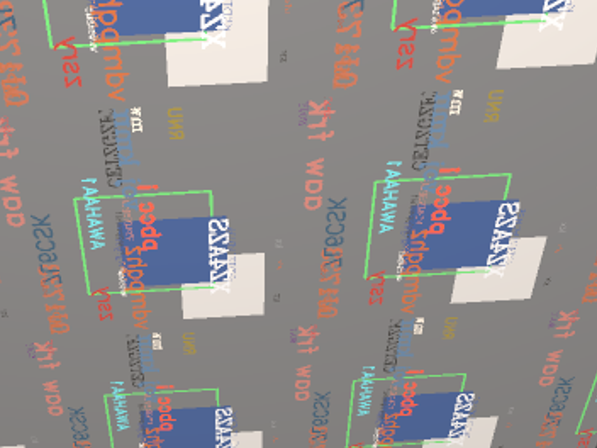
From the camera, how far is point 5,243, in mm? ~342 mm.
camera to point 304,143 distance pls
Use mm. ~331 mm.
How far off is point 94,374 from whoever took this picture, in mm? ~392 mm.
Distance of point 256,72 from the lens, in mm? ~311 mm.
Is point 407,406 or point 194,9 the nearer one? Point 194,9.
Roughly how far is point 239,306 from point 304,143 in the actual scene, in mm? ~79 mm.
distance from camera to point 239,306, in mm? ~377 mm.
How far apart are point 194,9 and point 94,374 in real space, point to point, in mm? ~169 mm.
